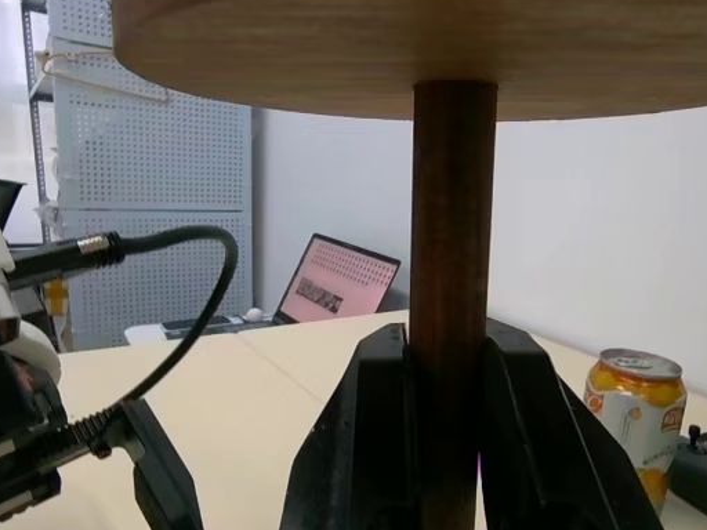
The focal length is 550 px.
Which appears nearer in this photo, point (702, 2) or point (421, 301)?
point (702, 2)

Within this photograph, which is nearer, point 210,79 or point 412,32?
point 412,32

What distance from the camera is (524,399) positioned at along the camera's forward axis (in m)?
0.068

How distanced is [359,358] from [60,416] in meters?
0.142

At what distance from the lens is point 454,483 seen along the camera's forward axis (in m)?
0.083

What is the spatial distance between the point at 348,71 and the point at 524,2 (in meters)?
0.028

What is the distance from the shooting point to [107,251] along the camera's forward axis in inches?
7.83

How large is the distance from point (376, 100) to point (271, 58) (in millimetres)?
29

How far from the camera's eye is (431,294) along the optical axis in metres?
0.081

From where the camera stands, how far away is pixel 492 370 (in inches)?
3.06

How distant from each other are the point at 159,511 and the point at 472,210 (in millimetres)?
156

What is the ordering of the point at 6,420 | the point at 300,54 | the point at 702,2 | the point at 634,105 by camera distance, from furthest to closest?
the point at 6,420
the point at 634,105
the point at 300,54
the point at 702,2

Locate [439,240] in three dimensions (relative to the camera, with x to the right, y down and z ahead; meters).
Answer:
(0.013, -0.004, 0.080)

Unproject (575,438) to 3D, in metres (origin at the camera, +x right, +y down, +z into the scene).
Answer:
(0.027, 0.021, 0.063)

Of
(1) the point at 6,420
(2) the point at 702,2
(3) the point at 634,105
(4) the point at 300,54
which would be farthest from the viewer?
(1) the point at 6,420

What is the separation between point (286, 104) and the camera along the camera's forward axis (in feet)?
0.330

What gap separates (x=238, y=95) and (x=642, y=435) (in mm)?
349

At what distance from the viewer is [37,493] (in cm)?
17.7

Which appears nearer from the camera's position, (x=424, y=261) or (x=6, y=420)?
(x=424, y=261)

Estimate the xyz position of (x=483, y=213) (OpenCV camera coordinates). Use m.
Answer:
(0.019, -0.008, 0.080)

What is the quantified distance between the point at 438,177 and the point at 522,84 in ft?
0.061

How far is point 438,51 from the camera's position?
66 mm

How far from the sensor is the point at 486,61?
0.224 ft
